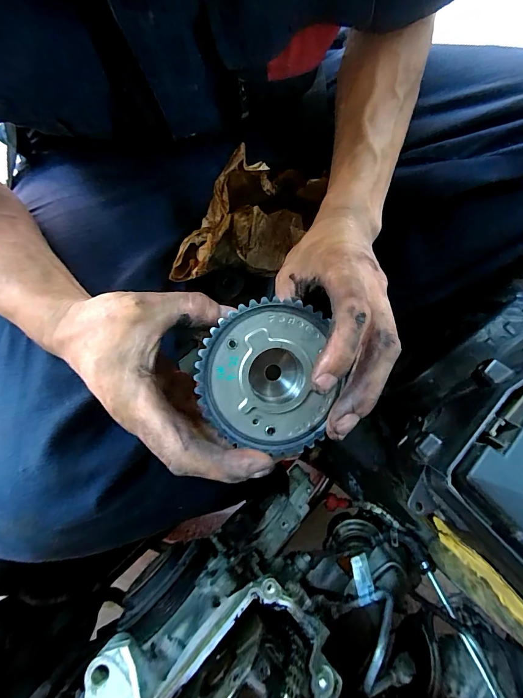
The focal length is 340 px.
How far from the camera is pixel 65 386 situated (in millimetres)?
264

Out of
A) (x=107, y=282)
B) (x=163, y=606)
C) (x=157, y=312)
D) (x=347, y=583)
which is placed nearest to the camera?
(x=157, y=312)

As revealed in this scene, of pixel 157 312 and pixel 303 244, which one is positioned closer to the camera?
pixel 157 312

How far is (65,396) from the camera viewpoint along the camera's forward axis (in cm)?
26.3

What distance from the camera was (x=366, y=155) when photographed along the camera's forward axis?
0.255 metres

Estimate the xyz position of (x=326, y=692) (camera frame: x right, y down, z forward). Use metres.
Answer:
(0.053, 0.260, 0.300)

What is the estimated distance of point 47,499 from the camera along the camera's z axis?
25.2 centimetres

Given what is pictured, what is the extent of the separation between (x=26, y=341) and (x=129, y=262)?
0.097m

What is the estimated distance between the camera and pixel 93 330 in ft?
0.721

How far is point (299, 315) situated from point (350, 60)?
25.7cm

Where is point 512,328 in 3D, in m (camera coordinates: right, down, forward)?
(0.333, -0.030, 0.426)

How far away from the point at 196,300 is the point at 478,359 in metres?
0.402

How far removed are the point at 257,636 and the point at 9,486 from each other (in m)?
0.207

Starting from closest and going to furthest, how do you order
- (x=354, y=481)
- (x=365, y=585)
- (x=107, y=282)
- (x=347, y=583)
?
(x=107, y=282) < (x=365, y=585) < (x=347, y=583) < (x=354, y=481)

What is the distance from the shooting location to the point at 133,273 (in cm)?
30.1

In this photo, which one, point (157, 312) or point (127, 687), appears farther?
point (127, 687)

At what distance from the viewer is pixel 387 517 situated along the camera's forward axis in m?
0.713

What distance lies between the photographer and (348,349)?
0.557 ft

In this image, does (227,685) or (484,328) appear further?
(484,328)

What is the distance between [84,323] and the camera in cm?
22.5

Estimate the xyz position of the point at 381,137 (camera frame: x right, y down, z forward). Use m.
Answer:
(0.102, -0.181, 0.259)

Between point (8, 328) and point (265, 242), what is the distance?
22.5 centimetres

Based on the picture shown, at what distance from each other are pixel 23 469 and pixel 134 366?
11.7cm
